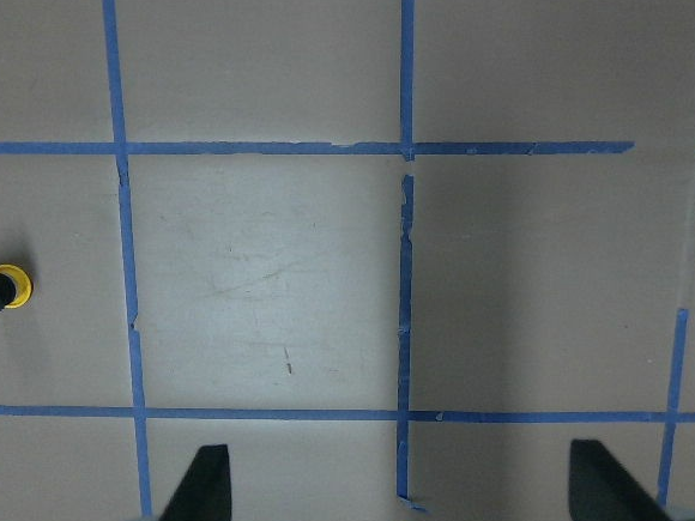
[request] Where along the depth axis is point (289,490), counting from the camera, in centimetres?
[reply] Looks like 52.8 cm.
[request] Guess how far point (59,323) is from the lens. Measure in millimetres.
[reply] Around 503 mm.
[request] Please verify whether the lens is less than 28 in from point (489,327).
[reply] yes
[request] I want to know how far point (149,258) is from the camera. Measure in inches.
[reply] It's about 19.2 in away.
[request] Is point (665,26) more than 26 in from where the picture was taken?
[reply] no
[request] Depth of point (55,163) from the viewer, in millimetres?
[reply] Looks like 474 mm.
